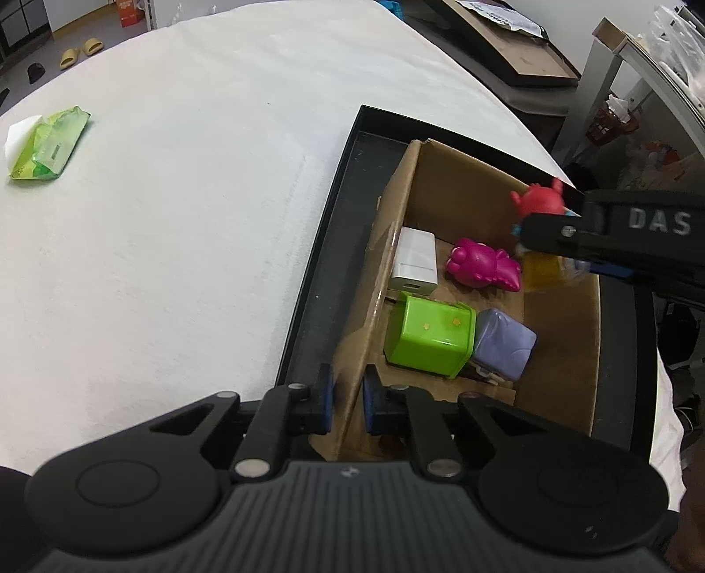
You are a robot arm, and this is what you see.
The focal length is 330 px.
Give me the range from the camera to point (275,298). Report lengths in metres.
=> 0.231m or so.
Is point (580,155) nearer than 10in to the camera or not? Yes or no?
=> No.
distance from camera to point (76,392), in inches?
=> That's 7.0in.
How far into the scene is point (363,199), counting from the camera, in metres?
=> Close to 0.274m.
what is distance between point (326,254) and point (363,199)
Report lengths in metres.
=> About 0.064m, straight-line.
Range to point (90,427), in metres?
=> Looks like 0.173m.
